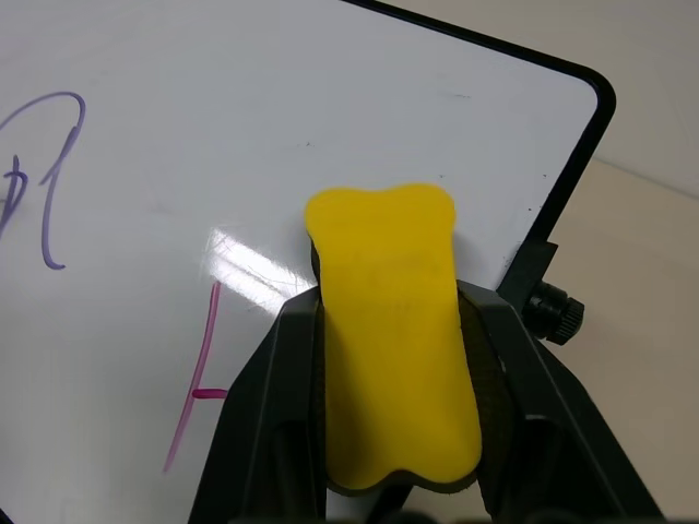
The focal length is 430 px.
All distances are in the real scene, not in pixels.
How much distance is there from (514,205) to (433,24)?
80 mm

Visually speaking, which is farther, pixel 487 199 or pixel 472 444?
pixel 487 199

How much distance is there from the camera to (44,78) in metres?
0.182

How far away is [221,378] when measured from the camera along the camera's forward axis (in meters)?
0.124

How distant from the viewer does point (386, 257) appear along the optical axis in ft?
0.316

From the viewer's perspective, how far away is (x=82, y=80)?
0.583 feet

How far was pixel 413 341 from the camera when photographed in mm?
87

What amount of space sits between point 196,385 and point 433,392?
0.074 meters

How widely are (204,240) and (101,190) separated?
50mm

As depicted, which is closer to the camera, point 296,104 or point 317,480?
point 317,480

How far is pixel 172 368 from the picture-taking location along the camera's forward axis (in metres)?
0.127

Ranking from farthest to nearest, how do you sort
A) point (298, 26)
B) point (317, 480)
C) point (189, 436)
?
point (298, 26)
point (189, 436)
point (317, 480)

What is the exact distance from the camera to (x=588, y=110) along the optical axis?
128 mm

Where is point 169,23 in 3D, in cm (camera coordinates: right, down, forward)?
(-7.4, -10.2, 18.1)

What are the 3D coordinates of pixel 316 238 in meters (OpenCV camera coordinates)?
(-0.006, -0.005, 0.099)

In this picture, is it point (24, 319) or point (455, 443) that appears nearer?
point (455, 443)

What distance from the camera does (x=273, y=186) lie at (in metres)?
0.144

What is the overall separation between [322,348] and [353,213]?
0.034 metres

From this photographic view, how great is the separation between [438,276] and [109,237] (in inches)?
4.54

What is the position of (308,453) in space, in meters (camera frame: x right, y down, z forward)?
(-0.005, 0.028, 0.063)

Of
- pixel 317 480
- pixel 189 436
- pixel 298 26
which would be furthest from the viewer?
pixel 298 26

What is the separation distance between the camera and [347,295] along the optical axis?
0.303 ft
